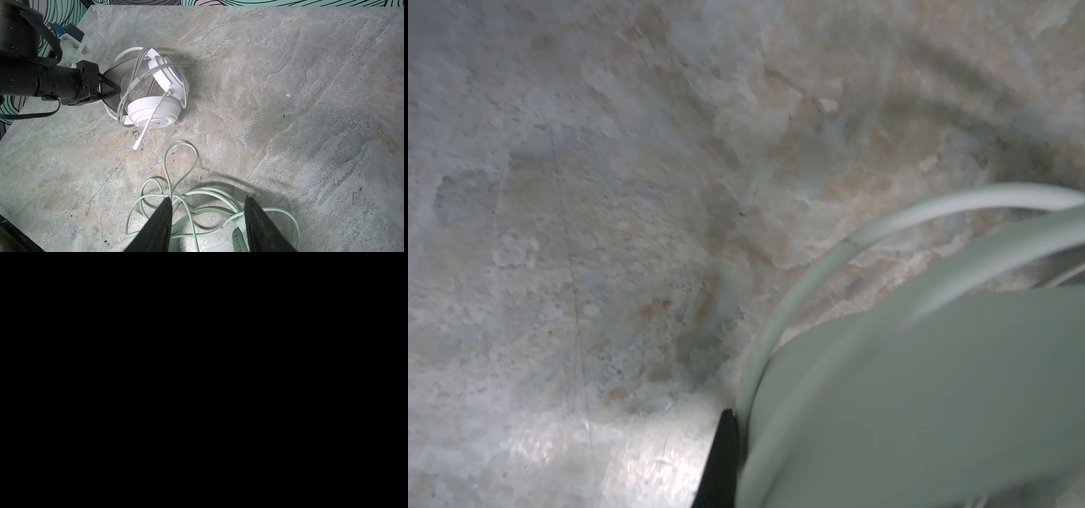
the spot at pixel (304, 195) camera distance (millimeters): 247
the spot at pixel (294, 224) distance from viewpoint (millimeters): 236
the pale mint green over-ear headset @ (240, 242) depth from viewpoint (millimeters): 184
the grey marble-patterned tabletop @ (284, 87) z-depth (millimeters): 315
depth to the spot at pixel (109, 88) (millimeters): 334
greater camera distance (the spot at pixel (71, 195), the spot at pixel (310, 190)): spot at pixel (71, 195)
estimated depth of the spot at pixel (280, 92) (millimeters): 314
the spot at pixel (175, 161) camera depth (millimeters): 313
